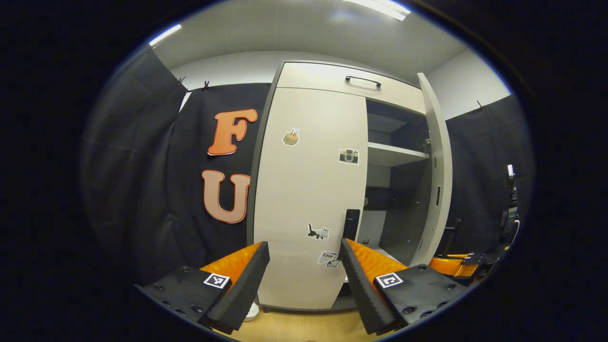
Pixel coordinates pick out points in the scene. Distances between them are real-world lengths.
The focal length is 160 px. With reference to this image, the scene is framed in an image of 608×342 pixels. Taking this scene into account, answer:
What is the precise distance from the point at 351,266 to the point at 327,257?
0.885 feet

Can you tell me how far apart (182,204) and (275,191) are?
741 mm

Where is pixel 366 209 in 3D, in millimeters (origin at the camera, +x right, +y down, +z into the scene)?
(298, 199, 657)

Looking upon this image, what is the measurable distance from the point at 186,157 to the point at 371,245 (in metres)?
1.158

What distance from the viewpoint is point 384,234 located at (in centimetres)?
59.4

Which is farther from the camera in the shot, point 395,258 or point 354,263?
point 395,258

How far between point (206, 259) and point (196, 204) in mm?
419

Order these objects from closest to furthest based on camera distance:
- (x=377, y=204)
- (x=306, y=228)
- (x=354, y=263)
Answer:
(x=354, y=263) → (x=306, y=228) → (x=377, y=204)

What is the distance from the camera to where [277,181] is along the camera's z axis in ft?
1.097

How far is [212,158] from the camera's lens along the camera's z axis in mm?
725

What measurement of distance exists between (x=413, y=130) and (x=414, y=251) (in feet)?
1.608

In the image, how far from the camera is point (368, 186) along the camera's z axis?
64.3 cm

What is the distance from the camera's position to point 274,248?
0.319m

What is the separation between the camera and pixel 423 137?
384 millimetres

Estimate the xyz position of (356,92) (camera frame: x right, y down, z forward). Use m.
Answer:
(0.152, -0.261, 0.361)

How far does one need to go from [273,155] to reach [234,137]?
1.799 feet

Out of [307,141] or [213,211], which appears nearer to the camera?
[307,141]

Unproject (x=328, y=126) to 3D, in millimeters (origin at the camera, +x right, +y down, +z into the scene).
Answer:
(60, -125, 348)

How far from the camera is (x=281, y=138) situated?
34.5cm

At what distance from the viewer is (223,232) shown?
699mm

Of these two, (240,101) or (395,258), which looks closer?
(395,258)

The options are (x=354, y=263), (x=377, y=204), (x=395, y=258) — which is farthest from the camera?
(x=377, y=204)

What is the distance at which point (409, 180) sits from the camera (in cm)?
47.0
